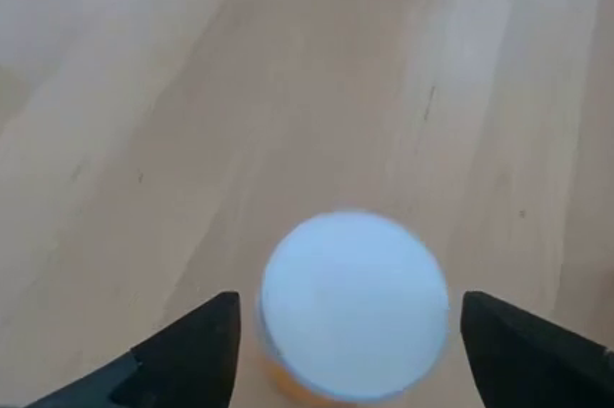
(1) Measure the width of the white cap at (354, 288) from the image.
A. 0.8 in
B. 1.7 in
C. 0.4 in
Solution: B
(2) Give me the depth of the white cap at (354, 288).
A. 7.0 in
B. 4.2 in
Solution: B
